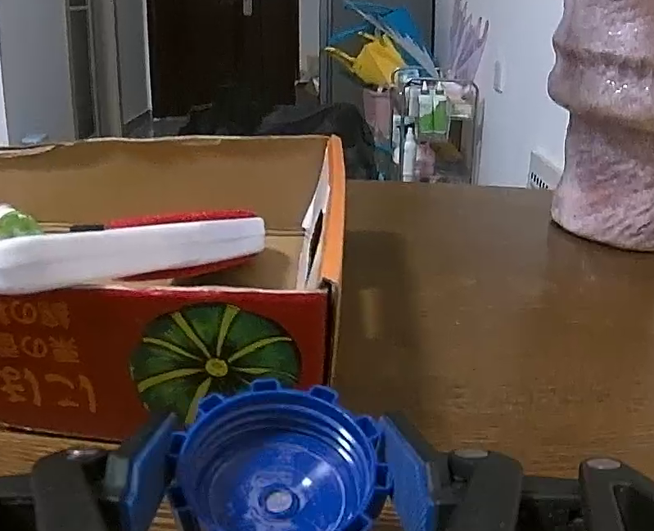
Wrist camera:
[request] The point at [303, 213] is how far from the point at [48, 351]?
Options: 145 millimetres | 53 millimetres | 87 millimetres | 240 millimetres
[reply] 240 millimetres
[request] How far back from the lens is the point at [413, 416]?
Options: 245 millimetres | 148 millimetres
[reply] 245 millimetres
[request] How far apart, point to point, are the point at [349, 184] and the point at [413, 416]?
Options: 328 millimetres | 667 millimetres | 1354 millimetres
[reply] 328 millimetres
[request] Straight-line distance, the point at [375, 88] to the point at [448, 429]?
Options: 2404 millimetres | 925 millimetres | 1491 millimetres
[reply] 2404 millimetres
